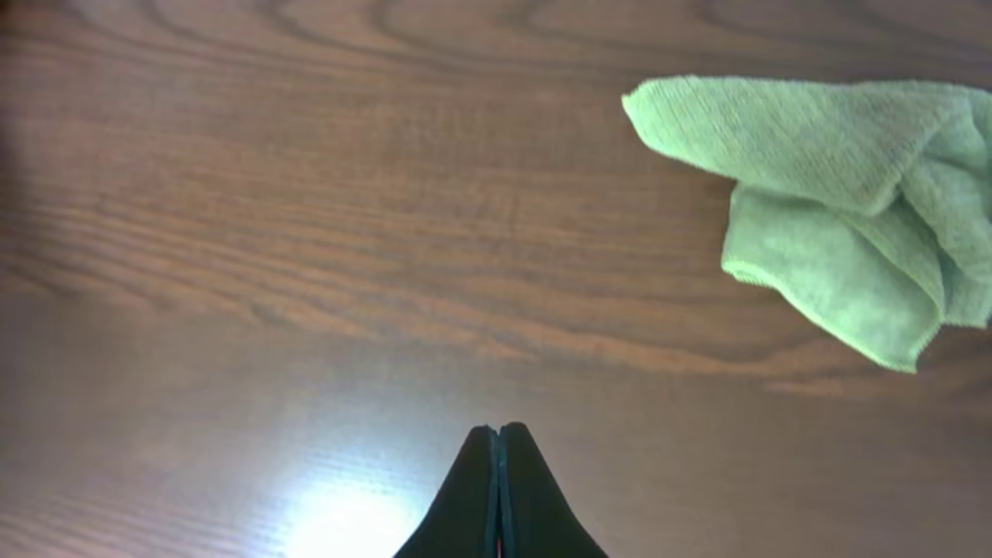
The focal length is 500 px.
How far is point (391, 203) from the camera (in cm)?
35.9
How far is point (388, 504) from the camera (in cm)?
32.8
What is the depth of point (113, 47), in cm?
40.9
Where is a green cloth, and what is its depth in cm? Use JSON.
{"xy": [856, 160], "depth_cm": 26.5}
